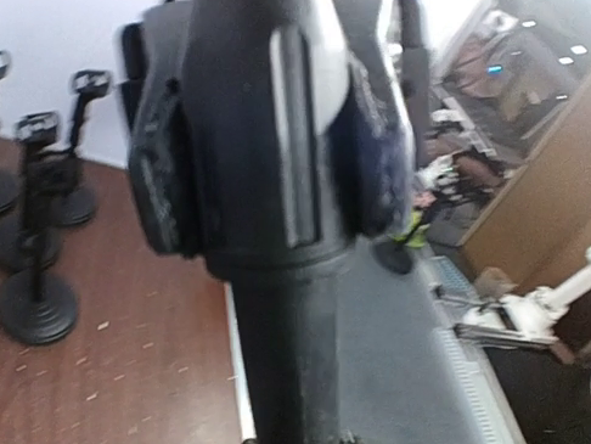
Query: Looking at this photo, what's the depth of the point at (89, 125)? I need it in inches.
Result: About 27.7 in from the camera.
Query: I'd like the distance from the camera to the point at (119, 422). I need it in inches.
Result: 15.4 in, roughly.
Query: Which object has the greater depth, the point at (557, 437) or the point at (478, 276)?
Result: The more distant is the point at (478, 276).
